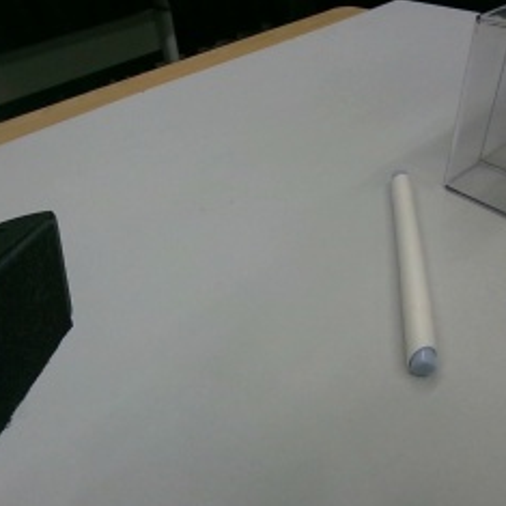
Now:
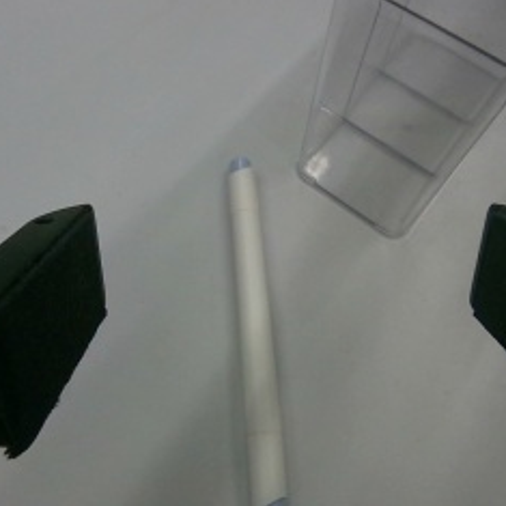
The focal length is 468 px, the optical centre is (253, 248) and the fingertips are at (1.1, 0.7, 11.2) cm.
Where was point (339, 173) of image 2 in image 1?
[478, 188]
